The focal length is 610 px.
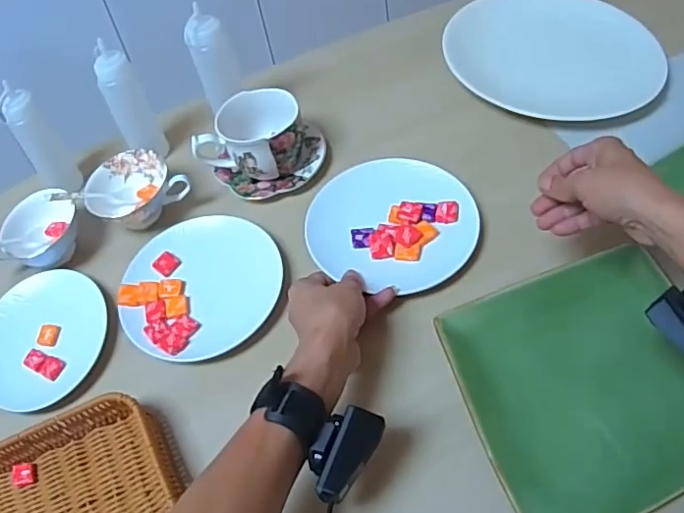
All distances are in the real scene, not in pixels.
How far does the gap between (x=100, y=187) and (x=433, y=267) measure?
1.301 feet

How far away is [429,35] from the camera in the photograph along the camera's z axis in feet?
2.581

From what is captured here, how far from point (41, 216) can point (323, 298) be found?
406 mm

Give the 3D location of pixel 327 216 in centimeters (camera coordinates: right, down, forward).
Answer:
(-1.5, -4.1, 62.1)

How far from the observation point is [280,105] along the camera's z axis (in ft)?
2.142

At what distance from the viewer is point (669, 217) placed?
36.7 cm

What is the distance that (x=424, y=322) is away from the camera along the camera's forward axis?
54.2 cm

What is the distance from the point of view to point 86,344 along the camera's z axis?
1.892 feet

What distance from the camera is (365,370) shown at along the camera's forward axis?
53.7 cm

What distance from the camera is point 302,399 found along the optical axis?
16.50 inches

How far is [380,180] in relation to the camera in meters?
0.634

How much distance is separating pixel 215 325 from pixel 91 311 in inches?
5.74

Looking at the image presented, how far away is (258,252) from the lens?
2.021 ft

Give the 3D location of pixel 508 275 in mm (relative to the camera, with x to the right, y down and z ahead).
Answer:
(159, 18, 563)

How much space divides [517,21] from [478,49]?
0.271 feet

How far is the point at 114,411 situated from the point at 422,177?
392 mm

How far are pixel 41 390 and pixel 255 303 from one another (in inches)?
9.55

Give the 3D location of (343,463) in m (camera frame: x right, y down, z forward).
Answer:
(0.001, 0.145, 0.407)
